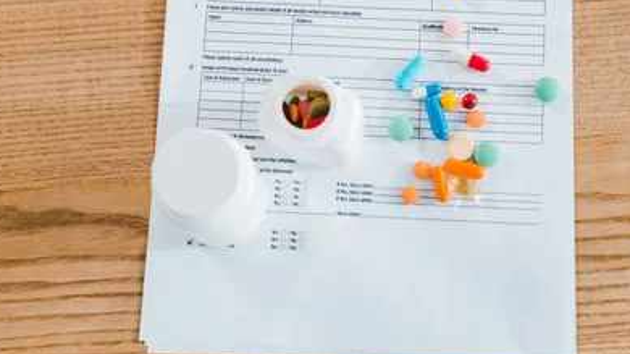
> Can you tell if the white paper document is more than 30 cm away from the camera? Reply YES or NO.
YES
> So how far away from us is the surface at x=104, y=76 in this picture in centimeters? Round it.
Approximately 65 cm
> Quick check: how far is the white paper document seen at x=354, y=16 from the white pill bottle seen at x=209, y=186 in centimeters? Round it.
Approximately 12 cm
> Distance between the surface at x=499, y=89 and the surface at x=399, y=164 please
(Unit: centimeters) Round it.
Approximately 6 cm
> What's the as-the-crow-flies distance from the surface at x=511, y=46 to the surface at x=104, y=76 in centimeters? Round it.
Approximately 21 cm
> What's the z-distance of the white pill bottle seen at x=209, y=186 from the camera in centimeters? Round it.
Approximately 59 cm
